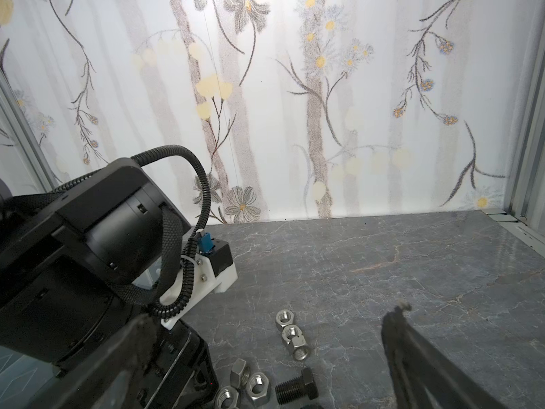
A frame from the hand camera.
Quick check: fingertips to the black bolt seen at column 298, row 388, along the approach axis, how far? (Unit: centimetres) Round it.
6

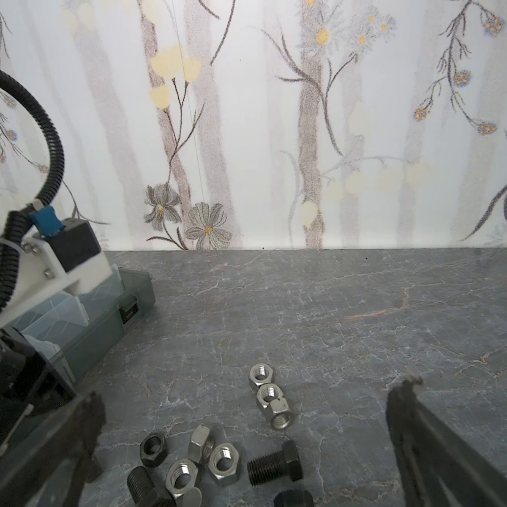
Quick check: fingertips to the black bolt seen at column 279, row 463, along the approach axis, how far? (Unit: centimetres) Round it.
6

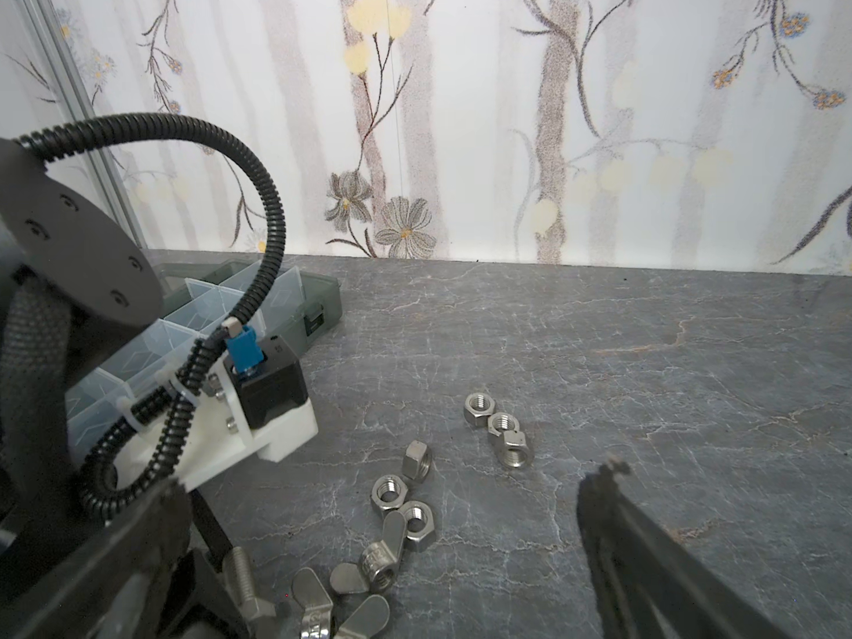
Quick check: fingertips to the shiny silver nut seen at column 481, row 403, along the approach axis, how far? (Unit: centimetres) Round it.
20

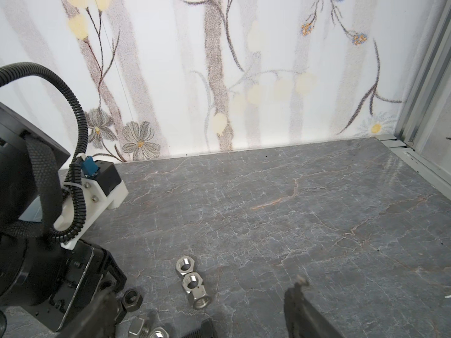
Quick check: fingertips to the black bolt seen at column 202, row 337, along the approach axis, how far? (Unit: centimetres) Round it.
6

